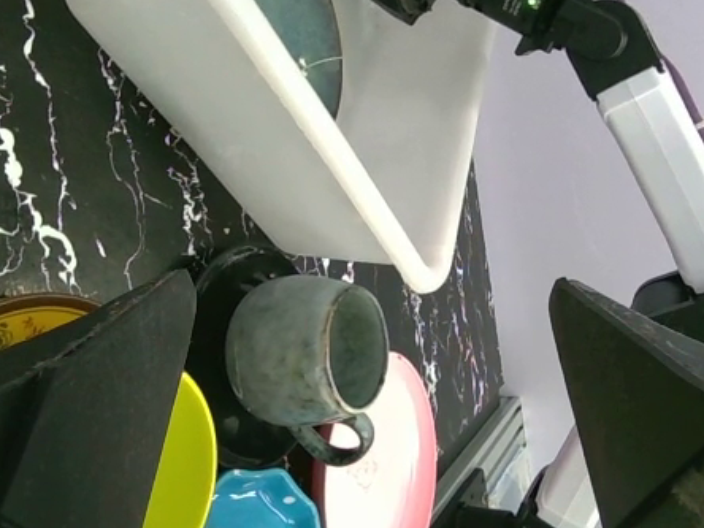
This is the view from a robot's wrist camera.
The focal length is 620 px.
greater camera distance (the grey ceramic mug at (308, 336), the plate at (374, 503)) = plate
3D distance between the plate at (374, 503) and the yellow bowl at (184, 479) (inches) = 11
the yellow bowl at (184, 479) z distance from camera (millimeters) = 313
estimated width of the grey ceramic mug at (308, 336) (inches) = 4
